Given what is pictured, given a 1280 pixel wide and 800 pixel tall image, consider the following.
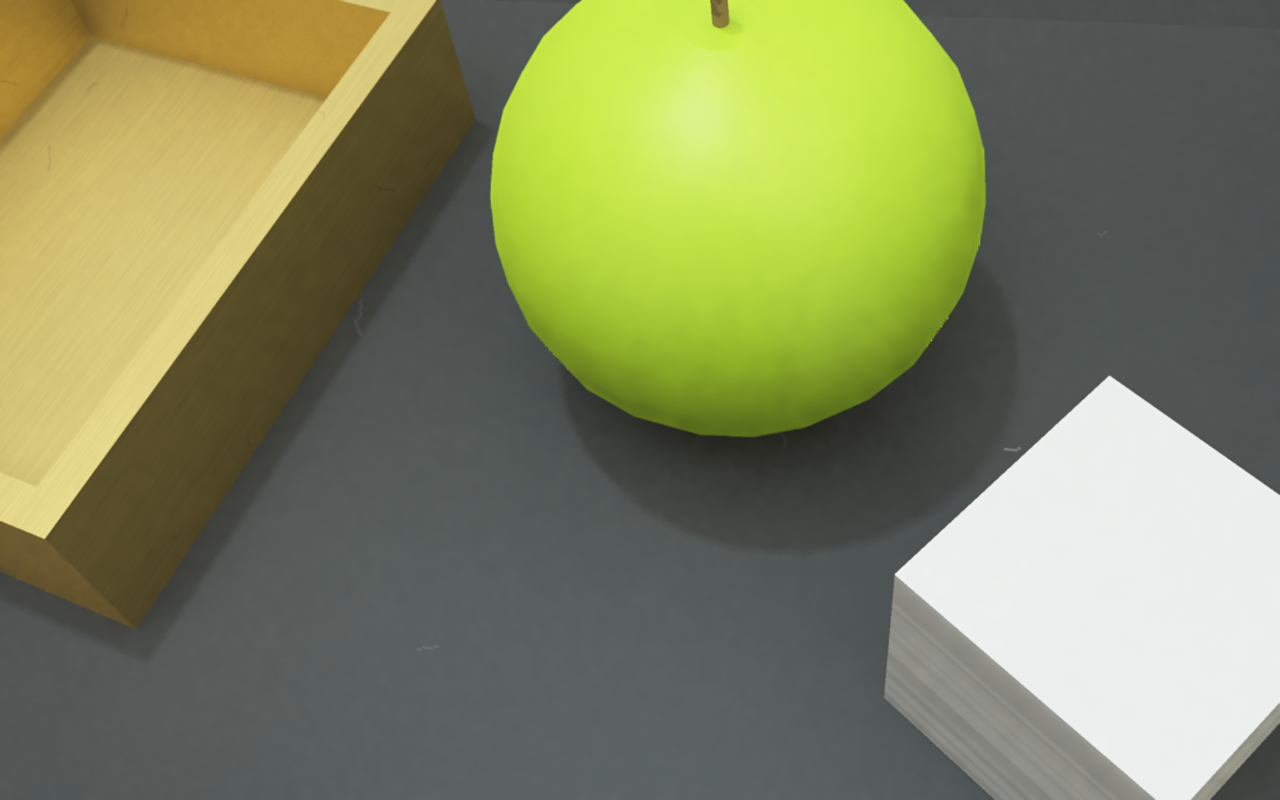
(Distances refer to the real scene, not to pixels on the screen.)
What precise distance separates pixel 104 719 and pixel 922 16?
21.2cm

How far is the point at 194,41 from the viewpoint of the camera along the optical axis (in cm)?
30.4

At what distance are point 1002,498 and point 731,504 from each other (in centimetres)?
6.3

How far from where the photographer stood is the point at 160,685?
232mm

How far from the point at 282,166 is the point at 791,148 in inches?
4.04

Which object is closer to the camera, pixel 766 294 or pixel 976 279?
pixel 766 294

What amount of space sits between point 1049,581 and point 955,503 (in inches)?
2.21

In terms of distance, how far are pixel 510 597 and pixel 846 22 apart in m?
0.107

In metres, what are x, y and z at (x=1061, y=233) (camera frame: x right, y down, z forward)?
(0.079, -0.031, 0.262)

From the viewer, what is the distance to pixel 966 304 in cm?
25.6

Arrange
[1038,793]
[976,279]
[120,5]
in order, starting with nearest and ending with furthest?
[1038,793], [976,279], [120,5]

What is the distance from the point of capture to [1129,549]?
7.04 inches

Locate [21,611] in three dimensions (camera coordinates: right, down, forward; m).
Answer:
(-0.108, 0.037, 0.243)

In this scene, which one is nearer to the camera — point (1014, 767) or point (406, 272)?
point (1014, 767)

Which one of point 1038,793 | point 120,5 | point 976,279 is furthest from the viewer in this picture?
point 120,5

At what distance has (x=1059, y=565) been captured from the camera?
0.179 metres

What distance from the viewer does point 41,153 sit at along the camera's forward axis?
0.988ft

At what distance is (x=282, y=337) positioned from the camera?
25.3 cm

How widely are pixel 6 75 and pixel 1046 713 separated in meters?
0.253

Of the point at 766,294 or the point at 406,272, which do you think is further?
the point at 406,272

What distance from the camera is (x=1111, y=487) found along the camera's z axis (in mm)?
184

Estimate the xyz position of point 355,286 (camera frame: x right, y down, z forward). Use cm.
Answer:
(-5.5, -2.2, 27.1)

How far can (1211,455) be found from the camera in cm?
18.5
